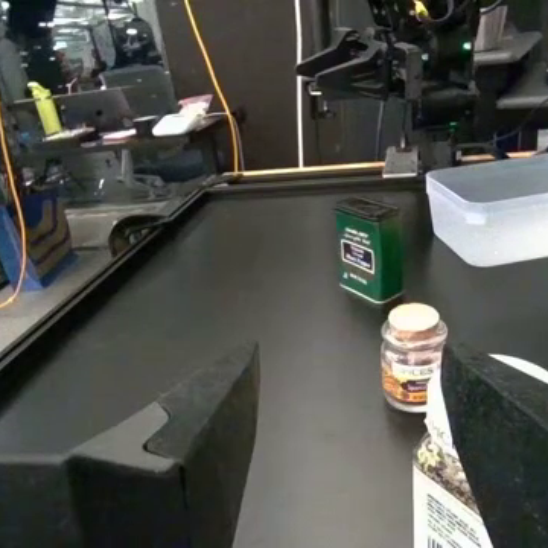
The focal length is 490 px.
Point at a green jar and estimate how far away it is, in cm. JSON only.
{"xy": [367, 251], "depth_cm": 42.3}
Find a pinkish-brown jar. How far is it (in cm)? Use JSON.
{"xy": [410, 353], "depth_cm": 29.1}
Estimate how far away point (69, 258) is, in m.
3.20
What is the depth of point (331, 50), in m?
0.56
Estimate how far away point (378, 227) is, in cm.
40.3
